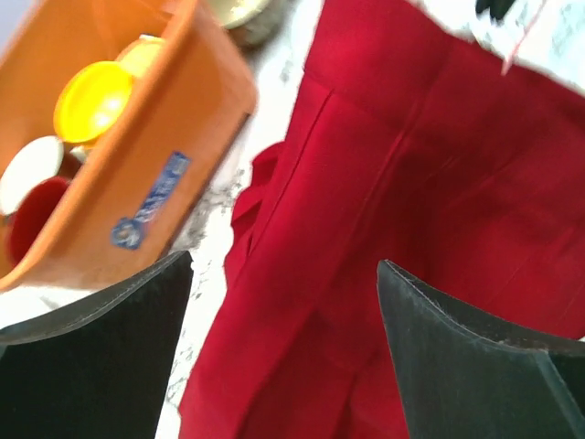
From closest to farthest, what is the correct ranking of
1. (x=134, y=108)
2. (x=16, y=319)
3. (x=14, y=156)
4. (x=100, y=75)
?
(x=134, y=108), (x=100, y=75), (x=14, y=156), (x=16, y=319)

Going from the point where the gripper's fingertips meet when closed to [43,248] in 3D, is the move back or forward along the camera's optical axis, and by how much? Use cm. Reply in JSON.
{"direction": "forward", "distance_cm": 15.6}

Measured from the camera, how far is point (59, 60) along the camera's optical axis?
48.3 centimetres

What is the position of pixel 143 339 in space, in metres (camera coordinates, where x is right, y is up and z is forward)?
(-0.046, -0.035, 0.108)

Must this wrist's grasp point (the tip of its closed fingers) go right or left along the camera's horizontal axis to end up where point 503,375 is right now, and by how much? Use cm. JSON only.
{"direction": "right", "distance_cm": 4.0}

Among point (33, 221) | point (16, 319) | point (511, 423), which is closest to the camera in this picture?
point (511, 423)

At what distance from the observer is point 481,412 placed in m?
0.07

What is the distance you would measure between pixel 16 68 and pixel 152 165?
26.7 centimetres

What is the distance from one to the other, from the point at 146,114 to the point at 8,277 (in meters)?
0.19

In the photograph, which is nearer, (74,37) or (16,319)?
(74,37)

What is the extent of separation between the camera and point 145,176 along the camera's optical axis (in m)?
0.37

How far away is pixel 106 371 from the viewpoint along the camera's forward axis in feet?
0.29

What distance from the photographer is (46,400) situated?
0.07m

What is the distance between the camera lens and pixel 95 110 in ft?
1.51

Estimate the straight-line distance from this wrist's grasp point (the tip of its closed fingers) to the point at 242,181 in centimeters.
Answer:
31.6

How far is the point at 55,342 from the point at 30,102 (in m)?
0.55

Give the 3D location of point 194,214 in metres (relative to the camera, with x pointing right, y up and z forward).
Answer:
(-0.131, 0.012, 0.466)

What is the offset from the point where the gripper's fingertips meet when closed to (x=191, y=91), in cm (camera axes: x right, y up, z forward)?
(-10.0, 15.4, 21.8)

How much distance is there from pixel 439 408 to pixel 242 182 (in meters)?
0.39

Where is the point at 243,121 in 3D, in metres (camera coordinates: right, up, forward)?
(-0.069, 0.137, 0.478)

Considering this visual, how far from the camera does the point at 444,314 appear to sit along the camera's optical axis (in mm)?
87

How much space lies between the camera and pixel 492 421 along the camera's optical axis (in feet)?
0.21

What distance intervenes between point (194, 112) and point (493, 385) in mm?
382

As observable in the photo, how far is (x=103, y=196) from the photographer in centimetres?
33.6

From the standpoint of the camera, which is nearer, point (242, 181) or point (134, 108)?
point (134, 108)

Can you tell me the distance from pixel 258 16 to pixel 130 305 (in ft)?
1.46
